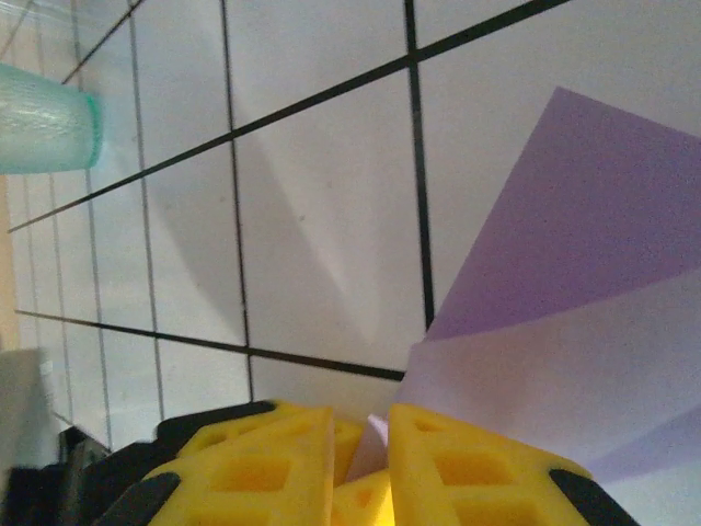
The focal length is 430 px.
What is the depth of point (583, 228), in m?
0.103
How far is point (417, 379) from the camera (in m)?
0.139
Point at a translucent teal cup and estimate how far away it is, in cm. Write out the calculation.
Location: (49, 121)
Endpoints: (50, 81), (50, 171)
Apparent size = 171 - 81 = 90 px
Actual size ~ 5.9 cm
Distance = focal length * actual size / apparent size = 430 * 5.9 / 90 = 28.2 cm
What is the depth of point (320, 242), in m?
0.164
